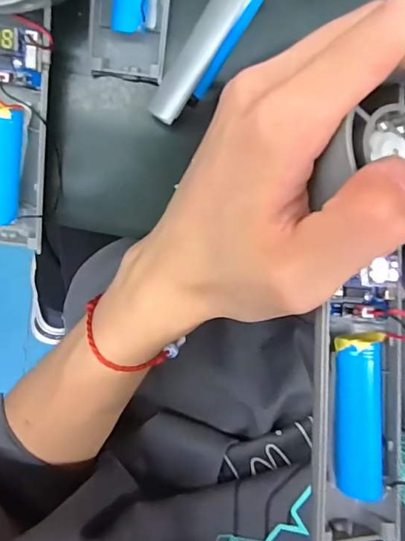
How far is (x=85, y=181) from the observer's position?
0.215 meters

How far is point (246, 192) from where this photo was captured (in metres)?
0.145

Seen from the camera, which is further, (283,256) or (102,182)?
(102,182)

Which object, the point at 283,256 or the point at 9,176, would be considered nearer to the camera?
the point at 283,256

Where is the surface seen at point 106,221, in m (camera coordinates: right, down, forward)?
(-0.046, -0.024, 0.221)

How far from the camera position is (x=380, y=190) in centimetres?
12.5

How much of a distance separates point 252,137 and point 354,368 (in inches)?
3.40

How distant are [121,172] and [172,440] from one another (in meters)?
0.189

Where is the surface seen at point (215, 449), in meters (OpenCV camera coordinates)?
(0.006, 0.109, 0.313)

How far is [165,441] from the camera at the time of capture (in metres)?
0.324

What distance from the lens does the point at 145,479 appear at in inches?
12.88

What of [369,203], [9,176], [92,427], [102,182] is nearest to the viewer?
[369,203]

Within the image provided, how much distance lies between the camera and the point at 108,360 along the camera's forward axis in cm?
21.0

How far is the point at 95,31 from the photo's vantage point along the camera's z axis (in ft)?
0.598

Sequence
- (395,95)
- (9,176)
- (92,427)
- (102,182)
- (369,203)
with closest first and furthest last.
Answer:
1. (369,203)
2. (395,95)
3. (9,176)
4. (102,182)
5. (92,427)

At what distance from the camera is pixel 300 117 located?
0.133m

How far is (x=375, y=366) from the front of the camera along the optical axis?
0.556 ft

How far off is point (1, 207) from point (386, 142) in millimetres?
153

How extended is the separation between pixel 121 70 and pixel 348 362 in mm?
146

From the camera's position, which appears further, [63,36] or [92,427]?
[92,427]

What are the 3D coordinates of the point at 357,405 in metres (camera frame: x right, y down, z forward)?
(0.051, 0.043, 0.170)

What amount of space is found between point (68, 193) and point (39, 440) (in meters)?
0.127
